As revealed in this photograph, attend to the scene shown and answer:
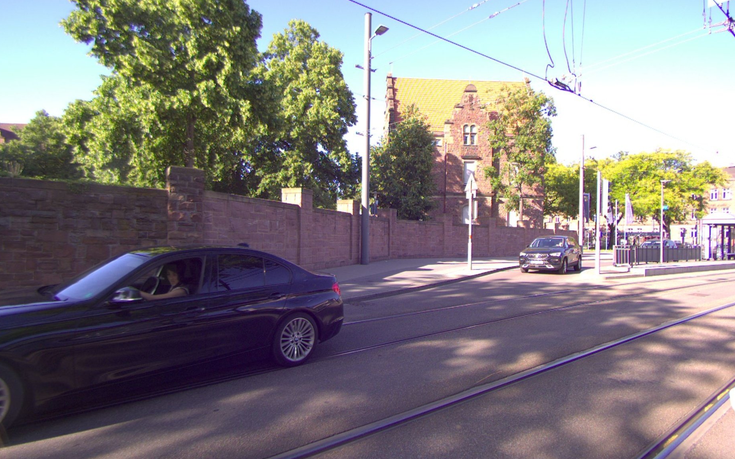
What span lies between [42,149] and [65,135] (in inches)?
2241

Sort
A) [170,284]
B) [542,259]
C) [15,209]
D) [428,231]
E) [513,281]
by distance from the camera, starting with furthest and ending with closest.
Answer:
[428,231] > [542,259] > [513,281] > [15,209] > [170,284]

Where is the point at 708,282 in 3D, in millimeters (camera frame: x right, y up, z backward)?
(11838, -1771, -13597)

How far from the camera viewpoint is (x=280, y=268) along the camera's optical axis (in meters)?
5.17

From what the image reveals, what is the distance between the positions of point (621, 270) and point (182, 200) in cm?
1666

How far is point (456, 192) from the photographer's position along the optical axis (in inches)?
1709

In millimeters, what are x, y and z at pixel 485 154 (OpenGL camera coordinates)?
(13044, 7982, -43603)

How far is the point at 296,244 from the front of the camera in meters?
12.9

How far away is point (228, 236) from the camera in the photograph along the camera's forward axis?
9.97 meters

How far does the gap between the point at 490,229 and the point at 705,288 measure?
1604 centimetres

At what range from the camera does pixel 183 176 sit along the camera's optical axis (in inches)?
350

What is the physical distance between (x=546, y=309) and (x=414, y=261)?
10.6 meters

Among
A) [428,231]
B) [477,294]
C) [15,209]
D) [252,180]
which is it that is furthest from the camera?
[252,180]

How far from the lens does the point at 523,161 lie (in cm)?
4100

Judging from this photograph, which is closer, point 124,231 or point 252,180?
point 124,231

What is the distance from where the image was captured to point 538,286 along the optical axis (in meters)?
11.8

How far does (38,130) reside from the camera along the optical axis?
62798 mm

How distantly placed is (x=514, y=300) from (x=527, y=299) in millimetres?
472

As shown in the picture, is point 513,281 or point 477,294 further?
point 513,281

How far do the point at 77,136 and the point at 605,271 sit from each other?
2261 centimetres

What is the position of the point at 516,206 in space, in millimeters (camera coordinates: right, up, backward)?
(15029, 2256, -39770)

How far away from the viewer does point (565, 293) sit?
417 inches

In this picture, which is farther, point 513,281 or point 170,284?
point 513,281
